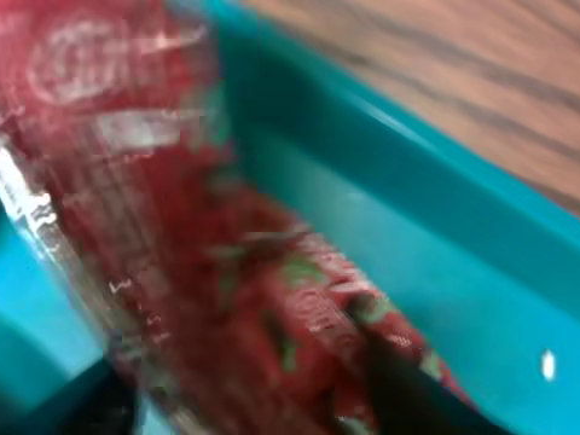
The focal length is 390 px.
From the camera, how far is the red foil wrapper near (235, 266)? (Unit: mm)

81 mm

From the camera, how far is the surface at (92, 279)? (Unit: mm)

64 mm

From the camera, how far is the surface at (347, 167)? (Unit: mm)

94 mm

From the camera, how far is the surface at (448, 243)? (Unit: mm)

99 mm

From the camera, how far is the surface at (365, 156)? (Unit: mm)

91 mm

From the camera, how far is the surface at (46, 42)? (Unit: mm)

60 mm

